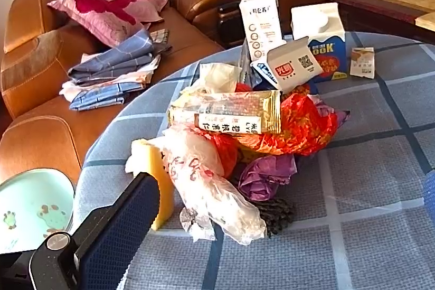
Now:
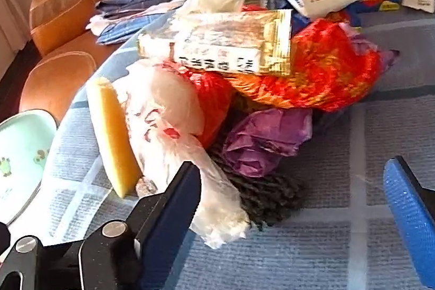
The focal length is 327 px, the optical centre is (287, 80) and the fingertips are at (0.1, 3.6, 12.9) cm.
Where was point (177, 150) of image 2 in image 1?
[212, 184]
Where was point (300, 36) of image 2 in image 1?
[283, 106]
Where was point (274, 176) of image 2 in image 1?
[275, 199]
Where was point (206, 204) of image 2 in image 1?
[238, 217]
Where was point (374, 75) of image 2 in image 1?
[334, 129]
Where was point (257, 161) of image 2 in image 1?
[264, 190]
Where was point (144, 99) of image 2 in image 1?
[183, 152]
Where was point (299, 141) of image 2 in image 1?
[289, 174]
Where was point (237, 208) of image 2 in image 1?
[258, 219]
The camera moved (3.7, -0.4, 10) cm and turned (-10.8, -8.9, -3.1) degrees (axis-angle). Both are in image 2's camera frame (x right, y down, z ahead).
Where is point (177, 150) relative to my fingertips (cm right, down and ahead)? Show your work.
Match in image 1: (212, 184)
Lens distortion: small
With the camera's turn undone = (212, 184) rotated by (10.8, 8.9, 3.1) degrees = (262, 115)
Shift in x = 262 − 177 = 85 px
Pixels from centre = 262 − 287 = -25 px
Depth = (focal length × move right − pixels from centre × move ahead) ÷ shift = (327 × 3.7 − (-25) × 10) ÷ 85 = (1209.9 − (-250)) ÷ 85 = 1459.9 ÷ 85 = 17.2 cm
Right of the camera ≈ -6.1 cm
Down from the camera ≈ 3.9 cm
Offset = (right, down, depth) − fingertips = (-6.1, 3.9, 17.2) − (0.1, 3.6, 12.9) = (-6.2, 0.3, 4.3) cm
Between the fingers? no
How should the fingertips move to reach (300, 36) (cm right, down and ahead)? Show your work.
Match in image 1: (283, 106)
Lens distortion: small
With the camera's turn undone = (283, 106) rotated by (10.8, 8.9, 3.1) degrees = (335, 45)
Shift in x = 335 − 300 = 35 px
Pixels from centre = 335 − 287 = 48 px
Depth = (focal length × move right − pixels from centre × move ahead) ÷ shift = (327 × 3.7 − 48 × 10) ÷ 35 = (1209.9 − 480) ÷ 35 = 729.9 ÷ 35 = 20.9 cm
Right of the camera = (x − centre x) × depth ÷ focal length = (300 − 287) × 20.9 ÷ 327 = 0.8 cm
Down from the camera = (y − centre y) × depth ÷ focal length = (36 − 80) × 20.9 ÷ 327 = -2.8 cm
Offset = (right, down, depth) − fingertips = (0.8, -2.8, 20.9) − (0.1, 3.6, 12.9) = (0.7, -6.4, 8.0) cm
Between the fingers? no
